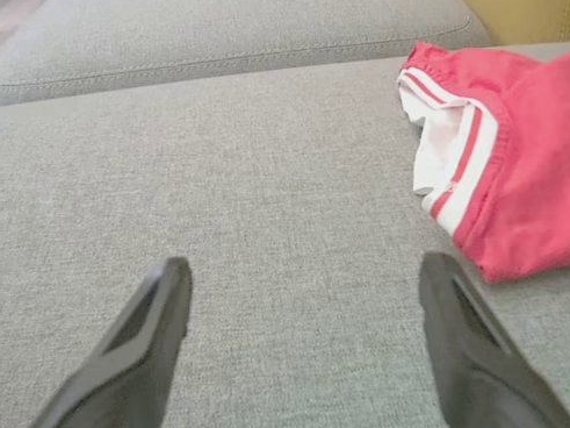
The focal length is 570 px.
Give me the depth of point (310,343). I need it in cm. That's 19.0 cm.
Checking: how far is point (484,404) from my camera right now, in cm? Maybe 7.7 cm.
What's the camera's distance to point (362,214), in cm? Roughly 24.3 cm.
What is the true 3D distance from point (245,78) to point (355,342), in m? Approximately 0.266 m.
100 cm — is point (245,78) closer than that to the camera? yep
